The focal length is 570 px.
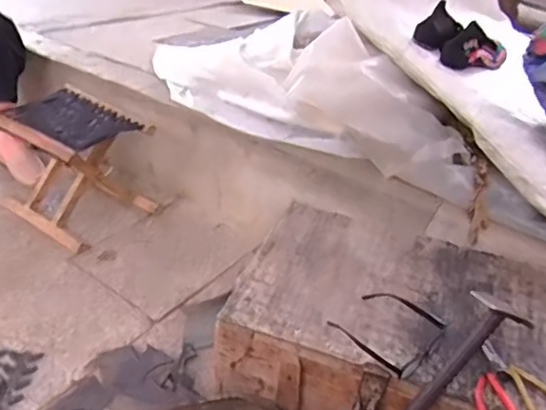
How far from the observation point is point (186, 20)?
2.301 metres

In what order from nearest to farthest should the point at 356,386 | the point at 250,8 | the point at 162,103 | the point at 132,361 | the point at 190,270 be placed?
the point at 356,386
the point at 132,361
the point at 190,270
the point at 162,103
the point at 250,8

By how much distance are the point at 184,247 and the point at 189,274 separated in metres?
0.115

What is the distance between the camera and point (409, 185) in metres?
1.223

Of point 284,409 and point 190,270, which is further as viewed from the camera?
point 190,270

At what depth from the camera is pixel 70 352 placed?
43.57 inches

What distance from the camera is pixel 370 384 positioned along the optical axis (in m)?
0.833

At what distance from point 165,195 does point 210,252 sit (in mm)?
281

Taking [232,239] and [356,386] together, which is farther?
[232,239]

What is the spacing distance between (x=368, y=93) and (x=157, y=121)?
2.029 ft

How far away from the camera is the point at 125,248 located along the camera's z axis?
4.646 ft

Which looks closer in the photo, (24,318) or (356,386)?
(356,386)

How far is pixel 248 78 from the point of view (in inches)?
57.41

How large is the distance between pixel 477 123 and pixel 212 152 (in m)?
0.659

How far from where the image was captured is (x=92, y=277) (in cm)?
129.2

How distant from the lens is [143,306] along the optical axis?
123.9 cm

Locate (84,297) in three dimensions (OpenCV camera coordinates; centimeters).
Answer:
(-40.2, 19.8, 122.4)

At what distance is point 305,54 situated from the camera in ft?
4.135

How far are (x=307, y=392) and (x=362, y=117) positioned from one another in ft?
1.884

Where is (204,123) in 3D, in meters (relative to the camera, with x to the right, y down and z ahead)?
(-0.173, -0.205, 1.452)

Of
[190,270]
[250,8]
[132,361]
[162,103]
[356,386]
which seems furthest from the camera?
[250,8]

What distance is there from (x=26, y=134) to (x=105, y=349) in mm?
523

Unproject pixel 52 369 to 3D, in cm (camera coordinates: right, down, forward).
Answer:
(-41.1, 30.7, 107.0)
